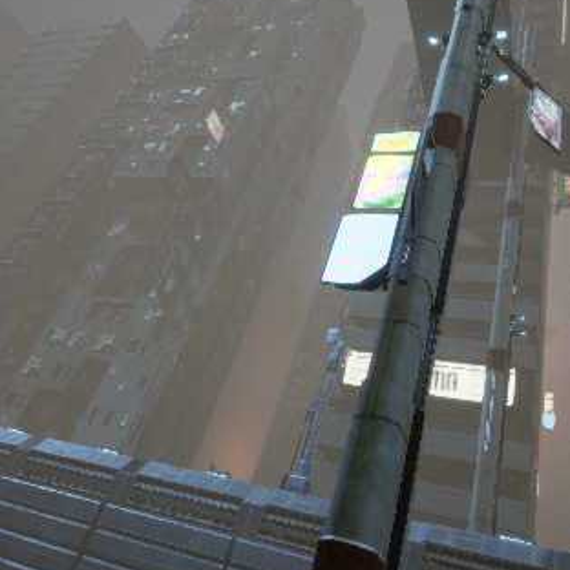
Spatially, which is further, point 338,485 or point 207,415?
point 207,415

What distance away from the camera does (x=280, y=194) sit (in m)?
63.4

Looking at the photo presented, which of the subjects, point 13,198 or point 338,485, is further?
point 13,198

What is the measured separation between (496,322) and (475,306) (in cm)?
1136

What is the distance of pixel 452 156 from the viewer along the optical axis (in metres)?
11.9

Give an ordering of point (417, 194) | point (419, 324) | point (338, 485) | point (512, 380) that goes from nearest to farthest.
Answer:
point (338, 485) → point (419, 324) → point (417, 194) → point (512, 380)

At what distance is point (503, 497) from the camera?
100 feet

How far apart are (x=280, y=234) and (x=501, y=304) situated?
3904cm

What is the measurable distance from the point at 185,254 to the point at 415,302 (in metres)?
44.9

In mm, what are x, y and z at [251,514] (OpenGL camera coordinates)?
(-1193, -8457, -22766)

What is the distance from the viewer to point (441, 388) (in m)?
34.7

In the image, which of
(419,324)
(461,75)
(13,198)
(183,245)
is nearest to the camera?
(419,324)

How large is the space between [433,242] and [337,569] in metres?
5.70

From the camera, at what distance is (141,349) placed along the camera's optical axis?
4854cm

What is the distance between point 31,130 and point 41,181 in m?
7.03

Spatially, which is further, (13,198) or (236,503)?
(13,198)

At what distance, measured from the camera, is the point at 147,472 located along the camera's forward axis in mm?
25568

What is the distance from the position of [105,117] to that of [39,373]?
105 feet

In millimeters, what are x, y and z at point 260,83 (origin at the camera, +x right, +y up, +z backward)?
(-2577, 21822, -61450)

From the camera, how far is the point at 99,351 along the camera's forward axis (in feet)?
164

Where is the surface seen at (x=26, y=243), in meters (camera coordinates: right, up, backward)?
(-24.75, 4.19, -57.79)

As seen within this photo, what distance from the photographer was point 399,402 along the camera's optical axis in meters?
9.14

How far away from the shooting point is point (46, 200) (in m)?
61.3
